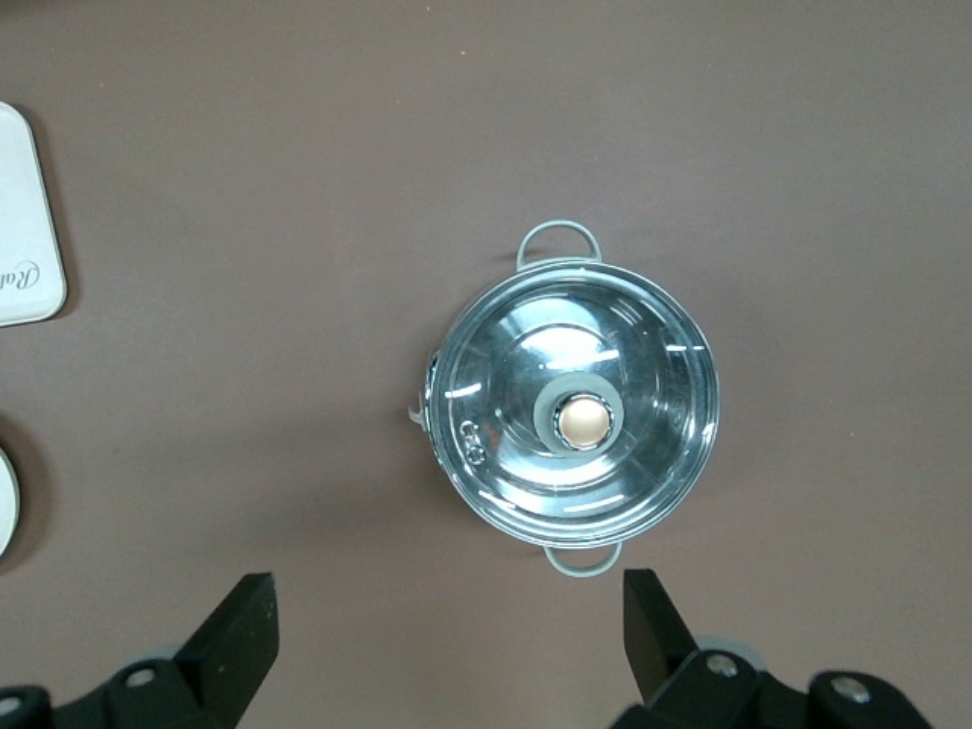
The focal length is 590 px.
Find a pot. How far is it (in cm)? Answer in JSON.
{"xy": [568, 413], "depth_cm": 43.9}
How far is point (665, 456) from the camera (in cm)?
52.6
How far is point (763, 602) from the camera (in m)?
0.636
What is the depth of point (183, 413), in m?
0.619
